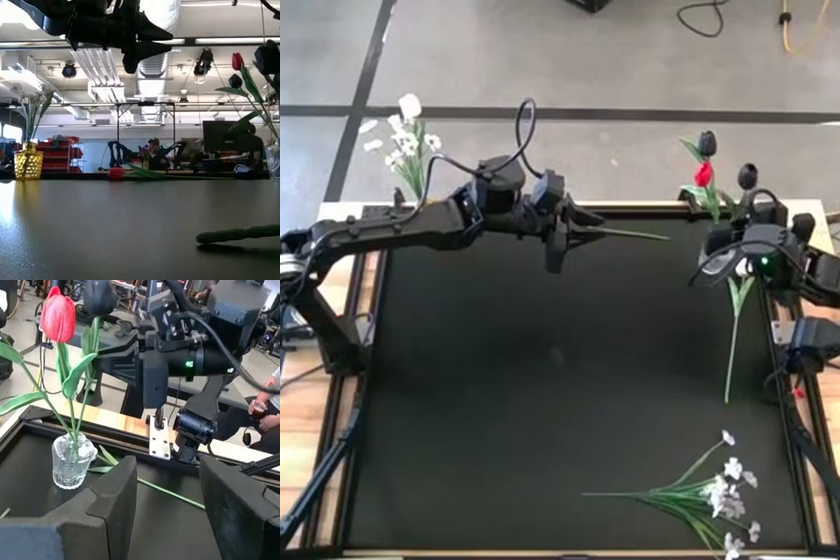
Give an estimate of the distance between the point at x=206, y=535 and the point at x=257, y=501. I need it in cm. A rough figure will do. They're about 43 cm apart.
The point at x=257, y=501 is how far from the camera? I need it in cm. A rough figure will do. That's 7 cm.
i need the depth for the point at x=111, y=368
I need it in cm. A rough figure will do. The depth is 34 cm.
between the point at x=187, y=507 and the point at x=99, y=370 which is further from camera That's the point at x=187, y=507.
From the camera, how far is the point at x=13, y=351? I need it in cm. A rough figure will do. Approximately 30 cm.
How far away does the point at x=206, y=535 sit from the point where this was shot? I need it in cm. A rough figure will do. I'd estimate 44 cm.
